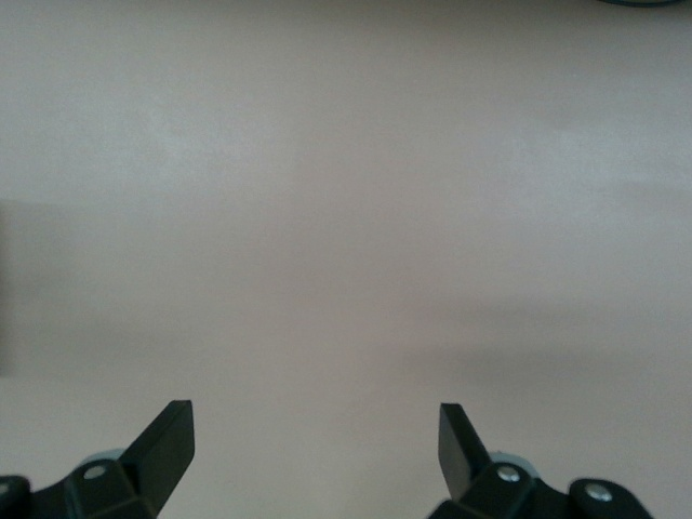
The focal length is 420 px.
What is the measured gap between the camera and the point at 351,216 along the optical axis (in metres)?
0.577

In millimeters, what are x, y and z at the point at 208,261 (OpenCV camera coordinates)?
(-196, 0, 583)

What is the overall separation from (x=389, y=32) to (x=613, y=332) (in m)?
0.523

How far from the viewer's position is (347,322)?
1.952 ft

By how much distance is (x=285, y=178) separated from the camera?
1.869 ft

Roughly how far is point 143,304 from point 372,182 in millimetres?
365

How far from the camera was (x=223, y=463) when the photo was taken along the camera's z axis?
24.41 inches

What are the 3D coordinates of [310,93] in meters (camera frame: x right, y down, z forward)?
(-0.051, -0.224, 0.556)

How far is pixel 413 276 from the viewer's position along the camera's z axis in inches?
23.13

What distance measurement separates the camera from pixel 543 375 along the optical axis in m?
0.606

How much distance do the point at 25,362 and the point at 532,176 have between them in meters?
0.767

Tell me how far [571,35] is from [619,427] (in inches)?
22.12

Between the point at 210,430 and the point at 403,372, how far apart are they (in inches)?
11.72

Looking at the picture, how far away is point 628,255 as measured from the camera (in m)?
0.586

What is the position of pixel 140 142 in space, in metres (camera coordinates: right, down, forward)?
(-0.282, -0.161, 0.562)

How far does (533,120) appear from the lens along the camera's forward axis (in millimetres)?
563

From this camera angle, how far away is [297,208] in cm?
57.5

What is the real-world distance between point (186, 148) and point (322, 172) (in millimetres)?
187

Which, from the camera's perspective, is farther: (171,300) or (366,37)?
(171,300)

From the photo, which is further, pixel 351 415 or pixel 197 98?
pixel 351 415

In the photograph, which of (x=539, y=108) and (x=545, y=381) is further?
(x=545, y=381)
